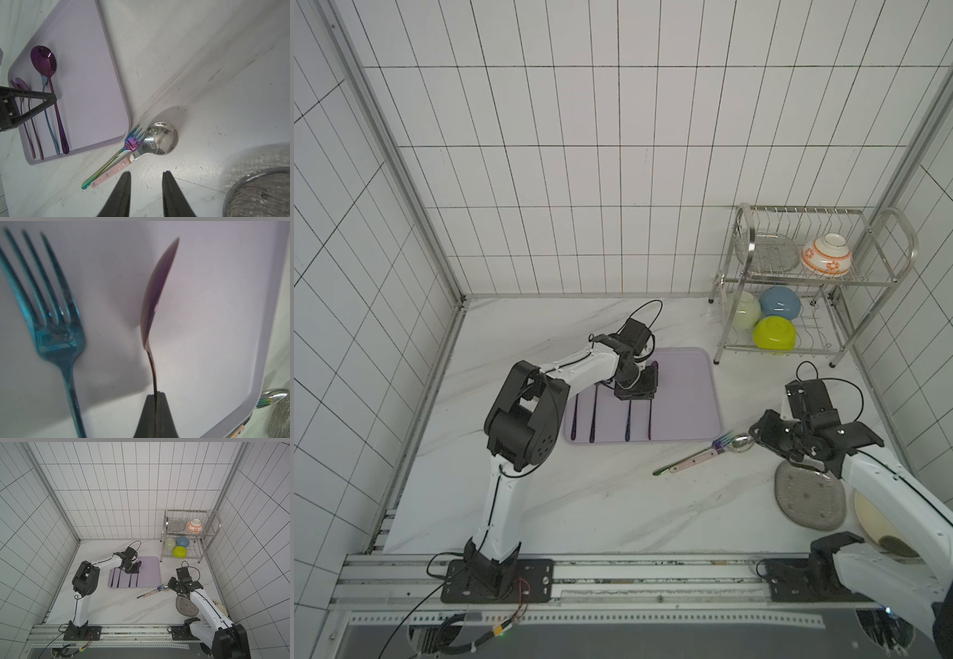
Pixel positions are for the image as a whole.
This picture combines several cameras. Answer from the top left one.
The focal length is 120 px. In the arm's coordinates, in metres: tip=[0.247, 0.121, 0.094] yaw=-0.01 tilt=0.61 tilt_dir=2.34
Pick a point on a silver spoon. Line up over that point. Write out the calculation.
Silver spoon: pixel (161, 139)
Going straight down, the gripper lands at: (170, 150)
Gap right in the picture ~ -0.011 m
Gap up in the picture ~ 0.013 m
Picture right, in the arm's axes = (cos(yaw), sin(yaw)) = (cos(-0.01), sin(-0.01)) = (1.000, -0.010)
Picture up, in the arm's axes = (-sin(yaw), cos(yaw)) = (0.010, 1.000)
Move = gap right * picture right + gap up * picture up = -0.011 * (1.000, -0.010) + 0.013 * (0.010, 1.000) = (-0.011, 0.013) m
Goal = tip + move = (0.247, 0.121) + (-0.011, 0.013) = (0.236, 0.134) m
Distance to move = sqrt((-0.011)**2 + 0.013**2) = 0.017 m
Lined up already (within 0.02 m)? 0.017 < 0.02, so yes
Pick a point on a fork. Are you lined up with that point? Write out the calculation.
Fork: pixel (48, 123)
Going straight down, the gripper lands at: (170, 150)
Gap right in the picture ~ -0.303 m
Gap up in the picture ~ 0.008 m
Picture right, in the arm's axes = (cos(yaw), sin(yaw)) = (cos(-0.01), sin(-0.01)) = (1.000, -0.010)
Picture up, in the arm's axes = (-sin(yaw), cos(yaw)) = (0.010, 1.000)
Move = gap right * picture right + gap up * picture up = -0.303 * (1.000, -0.010) + 0.008 * (0.010, 1.000) = (-0.303, 0.011) m
Goal = tip + move = (0.247, 0.121) + (-0.303, 0.011) = (-0.056, 0.132) m
Distance to move = sqrt((-0.303)**2 + 0.011**2) = 0.303 m
Lined up (within 0.02 m)? 0.303 >= 0.02, so no
